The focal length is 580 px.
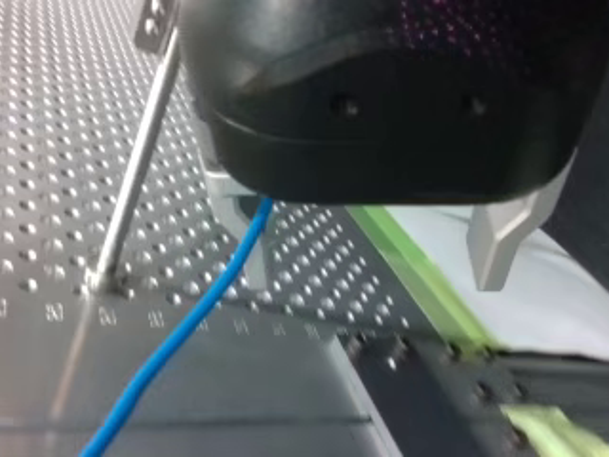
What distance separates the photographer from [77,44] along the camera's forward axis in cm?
51.5

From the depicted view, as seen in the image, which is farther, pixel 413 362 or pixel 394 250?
pixel 394 250

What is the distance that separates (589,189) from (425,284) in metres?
0.392

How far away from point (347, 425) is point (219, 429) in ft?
0.193

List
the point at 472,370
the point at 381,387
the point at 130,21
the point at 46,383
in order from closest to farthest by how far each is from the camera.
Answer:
the point at 46,383 → the point at 381,387 → the point at 472,370 → the point at 130,21

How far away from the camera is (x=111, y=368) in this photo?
0.720 ft

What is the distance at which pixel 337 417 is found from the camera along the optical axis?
0.809ft

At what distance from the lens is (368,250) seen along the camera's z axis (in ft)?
1.327

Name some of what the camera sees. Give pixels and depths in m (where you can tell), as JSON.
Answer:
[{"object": "cable", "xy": [193, 318]}, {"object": "thin metal post", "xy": [136, 162], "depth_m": 0.237}]

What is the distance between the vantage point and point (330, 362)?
0.911 feet

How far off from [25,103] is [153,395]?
0.246 metres

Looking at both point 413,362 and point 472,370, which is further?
point 472,370

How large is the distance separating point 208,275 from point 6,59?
24.7cm

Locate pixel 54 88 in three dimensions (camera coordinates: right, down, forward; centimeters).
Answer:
(-17.4, -9.7, 41.7)

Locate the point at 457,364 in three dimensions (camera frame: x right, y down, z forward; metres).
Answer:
(0.088, 0.078, 0.325)

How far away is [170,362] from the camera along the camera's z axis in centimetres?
23.5

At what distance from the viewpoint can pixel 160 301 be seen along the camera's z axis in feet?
0.868

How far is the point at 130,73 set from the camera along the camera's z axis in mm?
511
